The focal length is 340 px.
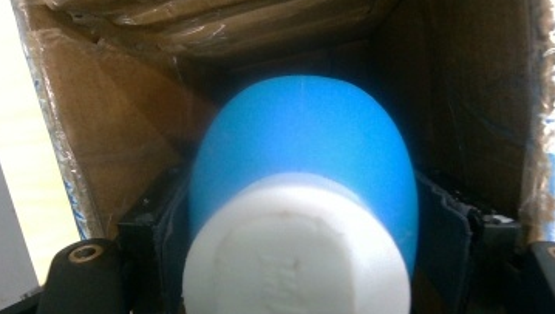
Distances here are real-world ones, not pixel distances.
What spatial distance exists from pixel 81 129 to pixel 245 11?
7.1 cm

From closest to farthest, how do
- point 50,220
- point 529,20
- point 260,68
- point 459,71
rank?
point 529,20
point 459,71
point 260,68
point 50,220

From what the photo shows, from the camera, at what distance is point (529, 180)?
0.221 ft

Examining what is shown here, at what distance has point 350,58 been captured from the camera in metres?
0.213

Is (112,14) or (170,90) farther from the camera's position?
(170,90)

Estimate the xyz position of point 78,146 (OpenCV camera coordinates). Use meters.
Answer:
(-0.048, -0.003, 0.079)

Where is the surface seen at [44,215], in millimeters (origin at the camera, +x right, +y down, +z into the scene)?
(-206, 52, 288)

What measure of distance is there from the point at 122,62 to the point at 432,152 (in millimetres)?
103

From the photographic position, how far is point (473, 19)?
0.262ft

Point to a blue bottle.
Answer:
(303, 153)

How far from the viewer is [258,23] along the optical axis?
5.28 inches

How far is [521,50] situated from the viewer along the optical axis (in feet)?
0.212

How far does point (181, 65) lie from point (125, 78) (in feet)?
0.143

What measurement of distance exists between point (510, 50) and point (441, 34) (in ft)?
0.111

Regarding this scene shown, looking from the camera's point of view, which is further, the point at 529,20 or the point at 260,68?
the point at 260,68

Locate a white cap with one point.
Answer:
(296, 266)

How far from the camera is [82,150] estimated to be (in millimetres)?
80

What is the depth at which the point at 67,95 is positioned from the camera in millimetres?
78

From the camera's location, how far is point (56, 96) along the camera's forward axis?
0.075m
